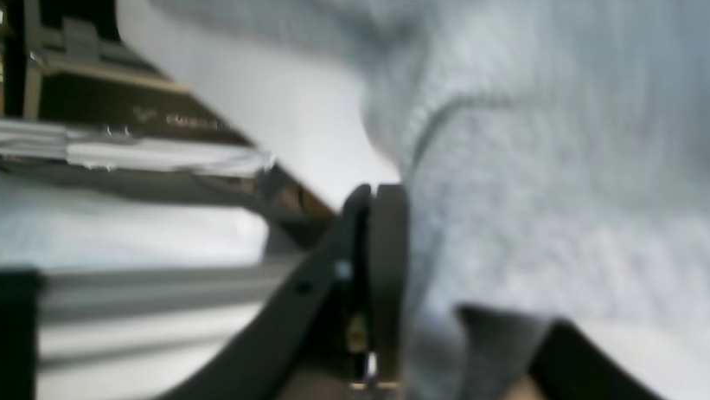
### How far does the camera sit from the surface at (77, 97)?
132.5cm

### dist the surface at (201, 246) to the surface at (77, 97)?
66.8cm

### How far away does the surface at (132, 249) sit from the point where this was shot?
88.9cm

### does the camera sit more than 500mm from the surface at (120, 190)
yes

